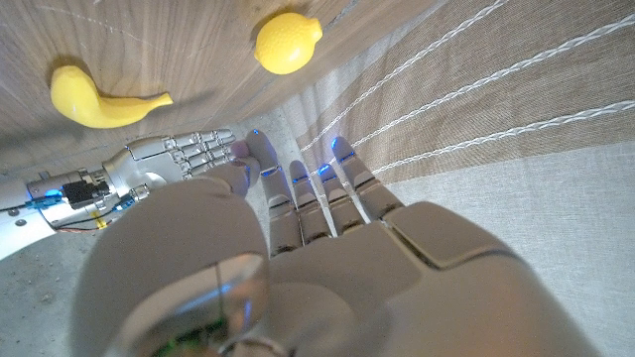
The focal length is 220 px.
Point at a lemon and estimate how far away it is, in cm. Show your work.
Position in the image: (286, 43)
Edges: (260, 29), (312, 54)
Size in pixels = sqrt((312 - 260)^2 + (54 - 29)^2) = 58 px
Real size: about 6.2 cm
Distance = focal length * real size / size in pixels = 220 * 6.2 / 58 = 23.5 cm
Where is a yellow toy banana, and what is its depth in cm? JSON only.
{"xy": [94, 98], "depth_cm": 22.4}
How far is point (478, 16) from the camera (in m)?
0.392
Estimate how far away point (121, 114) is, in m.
0.280
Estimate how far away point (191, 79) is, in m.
0.323
